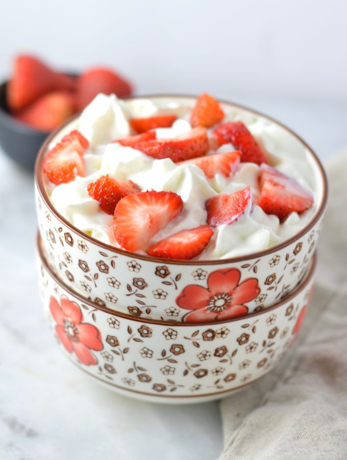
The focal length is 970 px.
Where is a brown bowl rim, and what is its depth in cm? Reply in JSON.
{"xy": [183, 262], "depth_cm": 37.7}
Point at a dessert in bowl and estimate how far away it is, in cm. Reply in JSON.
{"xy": [178, 207], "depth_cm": 39.6}
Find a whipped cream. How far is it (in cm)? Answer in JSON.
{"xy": [183, 176], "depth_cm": 40.6}
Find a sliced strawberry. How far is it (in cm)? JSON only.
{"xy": [177, 146], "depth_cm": 42.4}
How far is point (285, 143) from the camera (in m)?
0.449
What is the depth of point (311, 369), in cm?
47.7
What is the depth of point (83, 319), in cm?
41.2
